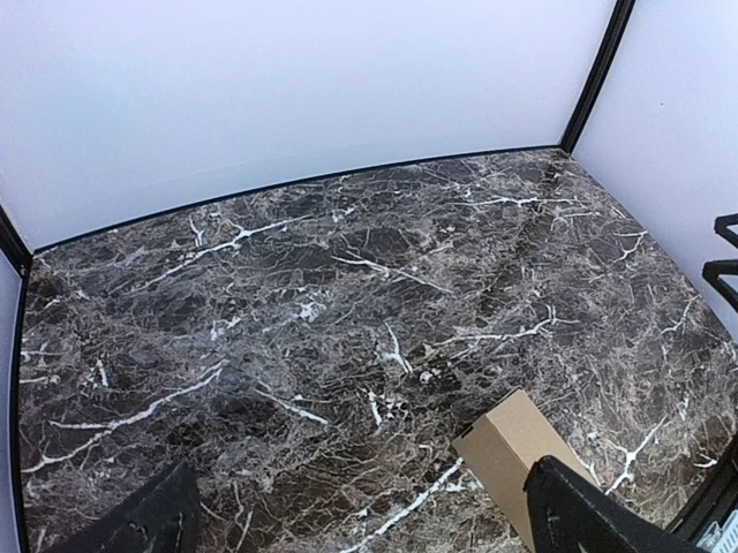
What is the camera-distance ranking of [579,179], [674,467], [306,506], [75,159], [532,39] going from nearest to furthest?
[306,506], [674,467], [75,159], [532,39], [579,179]

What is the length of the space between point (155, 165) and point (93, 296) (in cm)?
21.4

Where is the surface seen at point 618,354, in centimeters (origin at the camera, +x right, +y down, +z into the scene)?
(37.3, 11.0, 47.7)

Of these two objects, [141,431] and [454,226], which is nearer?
[141,431]

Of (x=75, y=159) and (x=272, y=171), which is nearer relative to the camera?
(x=75, y=159)

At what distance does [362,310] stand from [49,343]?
16.53 inches

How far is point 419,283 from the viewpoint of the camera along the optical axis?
0.524 meters

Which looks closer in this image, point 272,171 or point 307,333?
point 307,333

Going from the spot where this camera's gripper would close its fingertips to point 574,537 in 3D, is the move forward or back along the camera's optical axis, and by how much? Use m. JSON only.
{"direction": "back", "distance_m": 0.024}

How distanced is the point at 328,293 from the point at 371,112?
12.72 inches

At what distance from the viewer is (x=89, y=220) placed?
0.535 m

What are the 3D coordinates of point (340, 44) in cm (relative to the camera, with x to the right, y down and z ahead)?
(-2.6, -33.8, 50.5)

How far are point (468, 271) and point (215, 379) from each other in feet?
1.199

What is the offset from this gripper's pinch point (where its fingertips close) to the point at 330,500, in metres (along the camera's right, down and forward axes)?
(-0.030, 0.161, 0.249)

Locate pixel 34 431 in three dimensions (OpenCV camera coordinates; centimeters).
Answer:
(-37.8, 17.9, 32.8)

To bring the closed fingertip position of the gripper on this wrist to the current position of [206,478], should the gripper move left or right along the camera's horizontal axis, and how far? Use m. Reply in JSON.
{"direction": "left", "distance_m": 0.153}

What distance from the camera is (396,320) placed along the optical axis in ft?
1.586

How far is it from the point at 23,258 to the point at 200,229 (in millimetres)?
327

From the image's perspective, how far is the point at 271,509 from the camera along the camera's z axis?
1.079ft

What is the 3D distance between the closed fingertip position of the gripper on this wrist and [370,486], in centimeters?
30.3

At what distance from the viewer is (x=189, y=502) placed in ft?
0.277

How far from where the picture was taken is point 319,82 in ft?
1.777

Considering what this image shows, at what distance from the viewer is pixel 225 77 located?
47.6cm

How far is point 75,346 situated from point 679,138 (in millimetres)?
1111

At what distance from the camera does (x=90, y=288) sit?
463 mm

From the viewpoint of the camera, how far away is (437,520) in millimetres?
335

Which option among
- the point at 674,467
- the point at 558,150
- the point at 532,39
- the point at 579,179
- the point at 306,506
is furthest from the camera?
the point at 558,150
